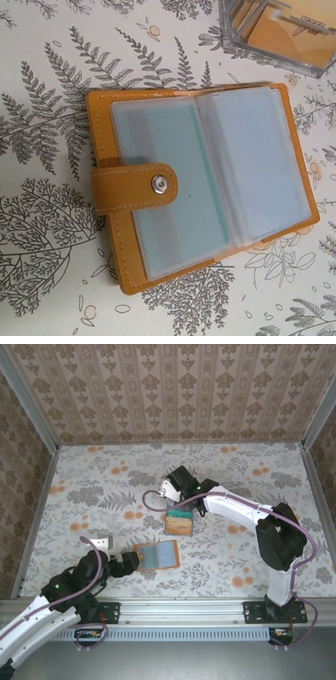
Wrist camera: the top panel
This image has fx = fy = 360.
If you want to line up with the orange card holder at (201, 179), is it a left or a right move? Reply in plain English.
Aligning the TCP with the orange card holder at (201, 179) requires a shift to the right.
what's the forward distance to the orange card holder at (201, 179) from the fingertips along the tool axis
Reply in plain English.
The orange card holder at (201, 179) lies ahead of the gripper tips, along the gripper axis, by 103 mm.
